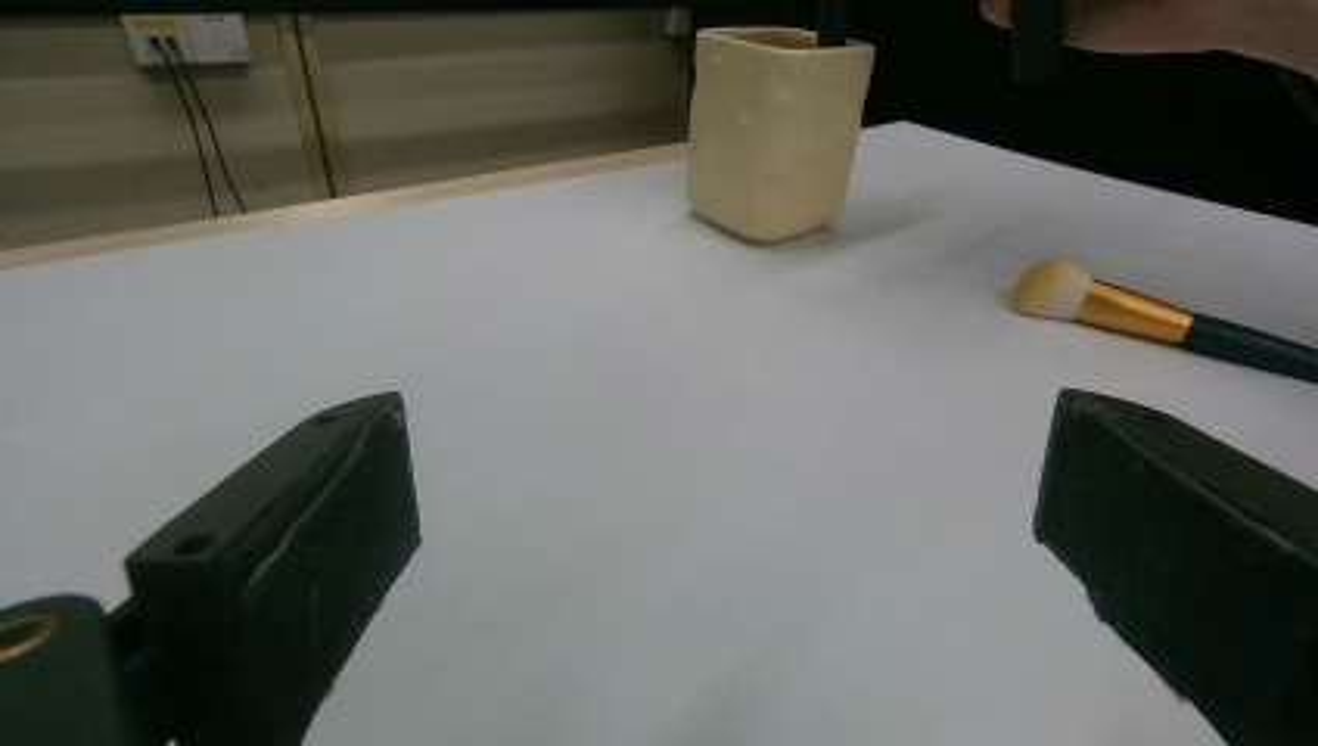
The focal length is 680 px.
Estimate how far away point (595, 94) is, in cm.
172.3
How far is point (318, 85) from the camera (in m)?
1.328
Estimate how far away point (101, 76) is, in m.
1.115
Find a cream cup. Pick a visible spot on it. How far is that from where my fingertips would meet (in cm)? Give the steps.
Where the fingertips would meet: pixel (717, 418), depth ≈ 11.4 cm
Cream cup: pixel (775, 132), depth ≈ 36.2 cm
Ahead = object depth - fingertip depth = 36.2 - 11.4 = 24.8 cm
Right of the fingertips ≈ 5.2 cm
Down from the fingertips ≈ -13.7 cm
Distance = √(ahead² + right² + down²) = √(24.8² + 5.2² + (-13.7)²) = 28.8 cm
